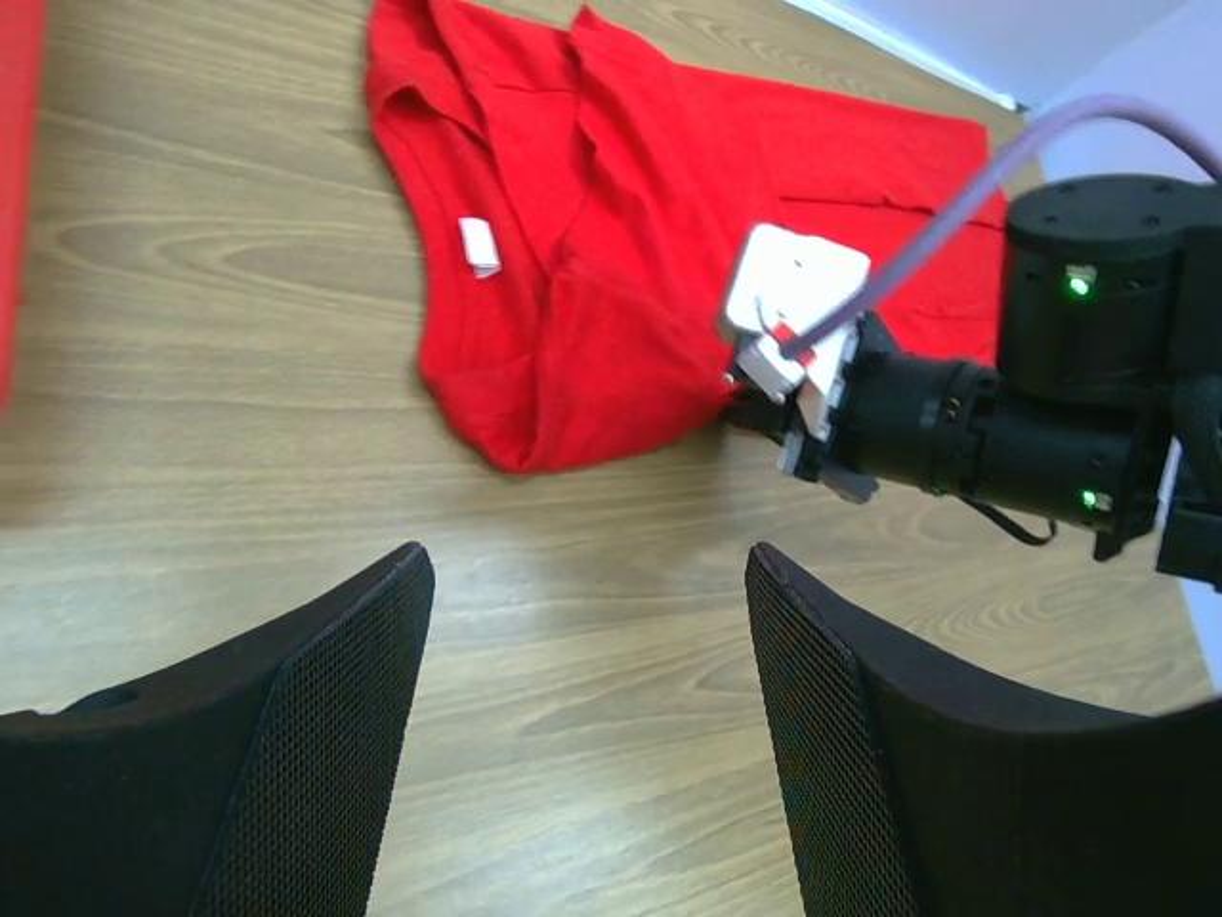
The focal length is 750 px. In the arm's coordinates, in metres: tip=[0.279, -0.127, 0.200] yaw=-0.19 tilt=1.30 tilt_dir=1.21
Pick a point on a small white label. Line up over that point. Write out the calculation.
Small white label: at (478, 234)
Spot straight below the gripper: (359, 662)
Offset right in the picture ≈ 0.028 m
Offset up in the picture ≈ 0.208 m
Picture right, in the arm's axes = (cos(yaw), sin(yaw)) = (cos(-0.19), sin(-0.19)) = (0.982, -0.189)
Picture up, in the arm's axes = (-sin(yaw), cos(yaw)) = (0.189, 0.982)
Move = offset right * picture right + offset up * picture up = 0.028 * (0.982, -0.189) + 0.208 * (0.189, 0.982) = (0.067, 0.199) m
New position = tip + move = (0.279, -0.127) + (0.067, 0.199) = (0.346, 0.072) m
Length of the move = sqrt(0.067^2 + 0.199^2) = 0.210 m
Lined up already (within 0.02 m)? 0.210 >= 0.02, so no
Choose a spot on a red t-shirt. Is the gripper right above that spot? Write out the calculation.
Red t-shirt: at (621, 170)
Spot straight below the gripper: (359, 662)
Offset right in the picture ≈ 0.108 m
Offset up in the picture ≈ 0.281 m
Picture right, in the arm's axes = (cos(yaw), sin(yaw)) = (cos(-0.19), sin(-0.19)) = (0.982, -0.189)
Picture up, in the arm's axes = (-sin(yaw), cos(yaw)) = (0.189, 0.982)
Move = offset right * picture right + offset up * picture up = 0.108 * (0.982, -0.189) + 0.281 * (0.189, 0.982) = (0.159, 0.256) m
New position = tip + move = (0.279, -0.127) + (0.159, 0.256) = (0.438, 0.129) m
Length of the move = sqrt(0.159^2 + 0.256^2) = 0.301 m
Lined up (within 0.02 m)? 0.301 >= 0.02, so no
